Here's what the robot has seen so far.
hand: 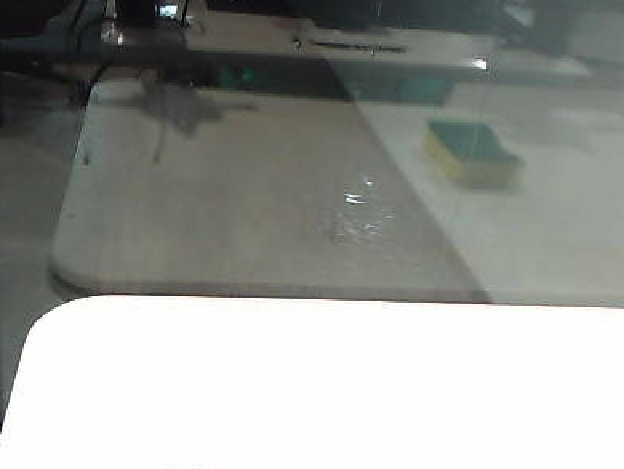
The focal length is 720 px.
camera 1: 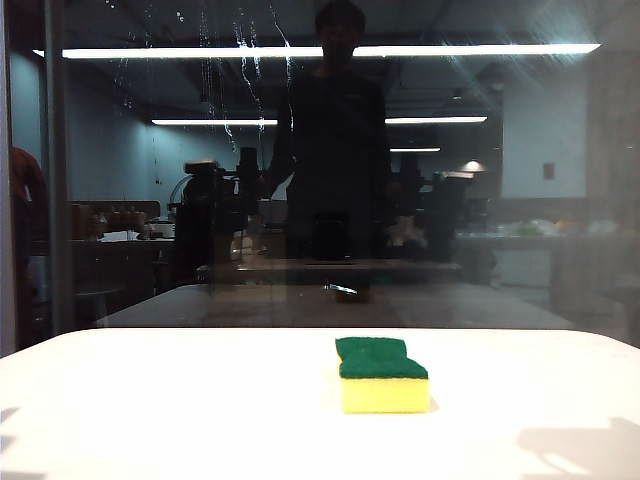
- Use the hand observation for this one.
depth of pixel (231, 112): 16.9 inches
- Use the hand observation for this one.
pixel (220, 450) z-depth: 14.5 inches
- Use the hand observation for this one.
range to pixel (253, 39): 16.1 inches
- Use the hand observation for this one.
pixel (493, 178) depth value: 19.1 inches
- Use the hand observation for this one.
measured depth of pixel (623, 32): 17.6 inches
